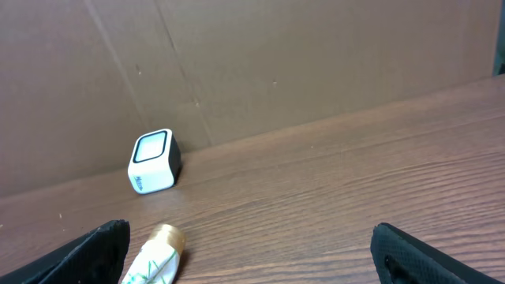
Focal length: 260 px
The tube at (153,268) lies roughly 24.4 cm from the fingertips.
